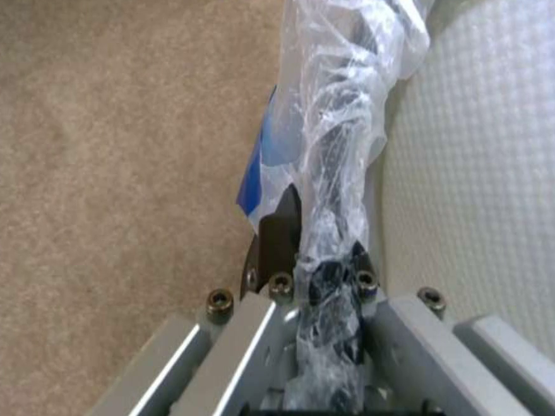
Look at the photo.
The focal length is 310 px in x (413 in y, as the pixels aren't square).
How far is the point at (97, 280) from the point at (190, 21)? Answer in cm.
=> 34.0 cm.
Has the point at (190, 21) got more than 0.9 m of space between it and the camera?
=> No.
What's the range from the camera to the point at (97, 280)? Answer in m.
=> 0.371 m.
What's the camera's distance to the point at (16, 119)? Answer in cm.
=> 42.6 cm.
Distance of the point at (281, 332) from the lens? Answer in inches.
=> 3.8 in.
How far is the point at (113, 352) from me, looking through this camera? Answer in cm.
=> 34.9 cm.
